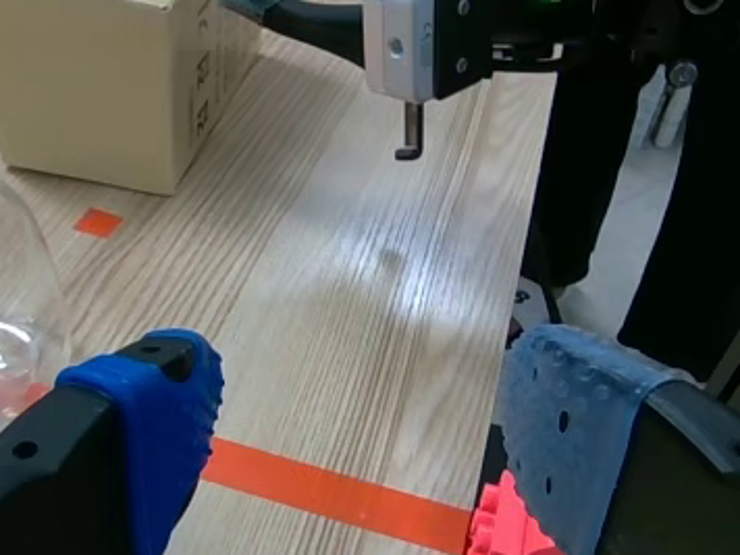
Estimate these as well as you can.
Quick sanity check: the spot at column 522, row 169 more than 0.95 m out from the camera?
No.
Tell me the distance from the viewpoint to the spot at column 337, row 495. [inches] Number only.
11.9
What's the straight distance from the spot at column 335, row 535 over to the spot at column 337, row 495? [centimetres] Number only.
1.7
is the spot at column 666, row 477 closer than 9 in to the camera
Yes.
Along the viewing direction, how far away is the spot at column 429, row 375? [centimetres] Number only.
35.1
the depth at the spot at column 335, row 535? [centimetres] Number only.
28.9
